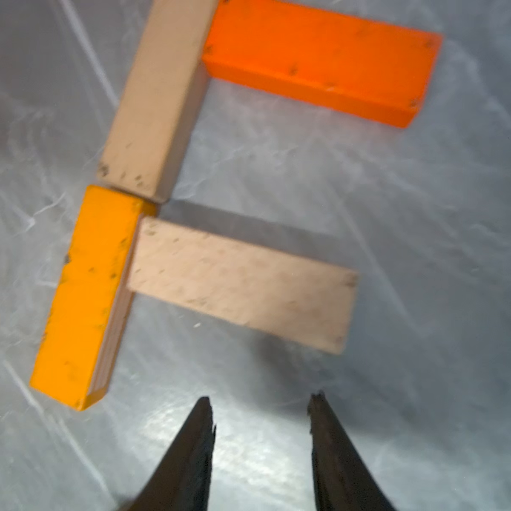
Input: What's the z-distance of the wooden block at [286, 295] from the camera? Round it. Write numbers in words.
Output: Eleven centimetres.
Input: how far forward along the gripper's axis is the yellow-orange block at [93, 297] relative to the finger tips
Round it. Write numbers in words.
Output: Four centimetres.
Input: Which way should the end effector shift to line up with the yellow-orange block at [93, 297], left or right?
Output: Left.
